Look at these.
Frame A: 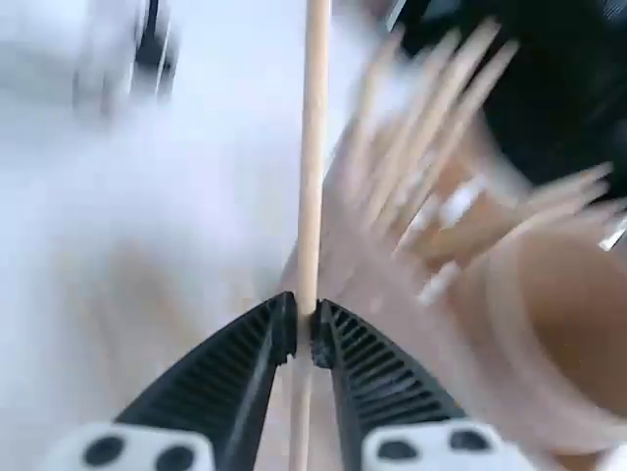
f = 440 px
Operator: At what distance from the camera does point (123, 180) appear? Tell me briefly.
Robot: Judging by eye, point (123, 180) is 32.4 cm from the camera.
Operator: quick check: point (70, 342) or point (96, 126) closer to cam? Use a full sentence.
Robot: In the depth comparison of point (70, 342) and point (96, 126), the closer one is point (70, 342).
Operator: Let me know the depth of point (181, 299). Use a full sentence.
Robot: Seen from the camera, point (181, 299) lies at a depth of 29.5 cm.
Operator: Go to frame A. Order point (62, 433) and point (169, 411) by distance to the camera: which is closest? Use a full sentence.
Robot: In the depth comparison of point (62, 433) and point (169, 411), the closer one is point (169, 411).
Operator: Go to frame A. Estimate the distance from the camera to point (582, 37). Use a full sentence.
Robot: From where the picture was taken, point (582, 37) is about 48.7 cm away.
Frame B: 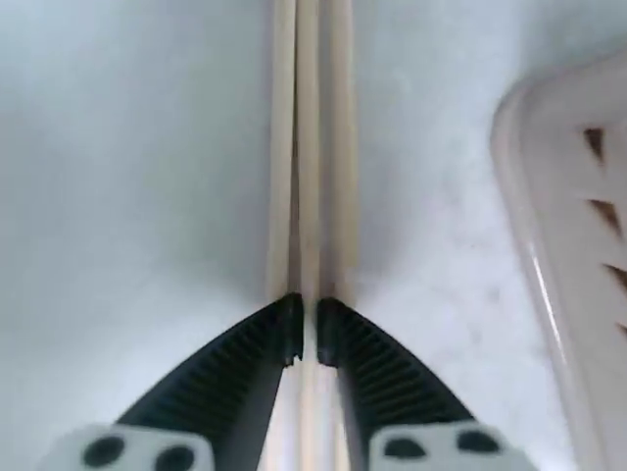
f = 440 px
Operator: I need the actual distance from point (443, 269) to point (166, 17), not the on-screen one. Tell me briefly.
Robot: The estimated distance from point (166, 17) to point (443, 269) is 10.6 cm.
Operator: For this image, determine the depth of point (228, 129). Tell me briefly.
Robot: The depth of point (228, 129) is 12.1 cm.
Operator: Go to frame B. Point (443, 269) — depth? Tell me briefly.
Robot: The camera sees point (443, 269) at a depth of 14.0 cm.
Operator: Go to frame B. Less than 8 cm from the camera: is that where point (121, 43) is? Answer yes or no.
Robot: No.
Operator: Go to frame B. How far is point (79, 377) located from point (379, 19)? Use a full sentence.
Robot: Point (379, 19) lies at a distance from point (79, 377) of about 13.4 cm.
